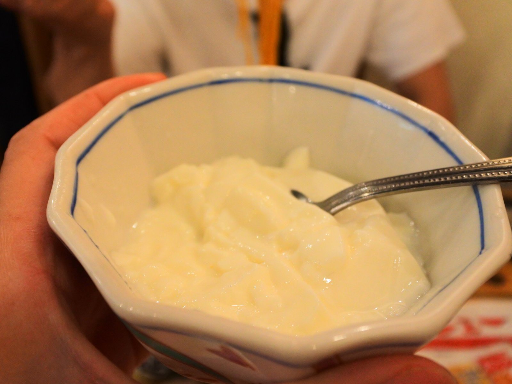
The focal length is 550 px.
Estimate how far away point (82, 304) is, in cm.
13.7
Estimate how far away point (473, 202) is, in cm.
12.8
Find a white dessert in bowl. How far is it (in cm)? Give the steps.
Location: (268, 250)
Edge pixels: (134, 227), (426, 278)
Span in pixels = sqrt((426 - 134)^2 + (278 - 227)^2) = 296 px
Physical span ≈ 7.2 cm
Distance from the camera = focal length * physical span / span in pixels = 550 * 7.2 / 296 = 13.4 cm
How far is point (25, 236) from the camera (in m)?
0.126
